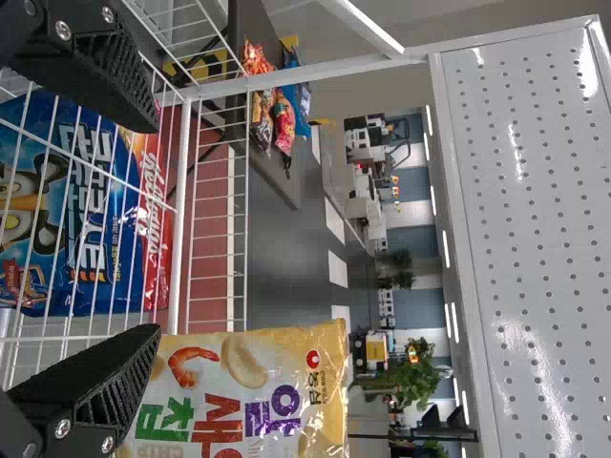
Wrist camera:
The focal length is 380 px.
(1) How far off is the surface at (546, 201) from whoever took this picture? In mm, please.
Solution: ~395 mm
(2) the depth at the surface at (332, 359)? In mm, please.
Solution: ~382 mm
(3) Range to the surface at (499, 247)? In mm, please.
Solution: ~394 mm
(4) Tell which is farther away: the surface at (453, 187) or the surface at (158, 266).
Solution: the surface at (158, 266)
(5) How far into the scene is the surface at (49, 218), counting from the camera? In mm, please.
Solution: ~406 mm
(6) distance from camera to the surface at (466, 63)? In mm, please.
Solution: ~455 mm
